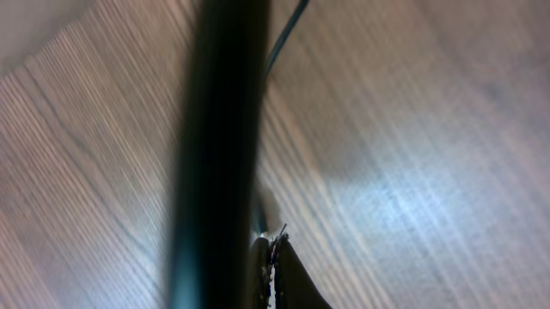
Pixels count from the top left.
**Question:** Tell me how far into the scene the point at (155,257) sits, measured from the camera. (in inches) No need to be exact. Digits only.
**Answer:** 10

**Question:** What is the distance between the camera and the point at (332,124), in inches? No need to be exact. Digits only.
**Answer:** 8

**Question:** Is the camera more than 4 in away from the point at (389,183)?
**Answer:** Yes

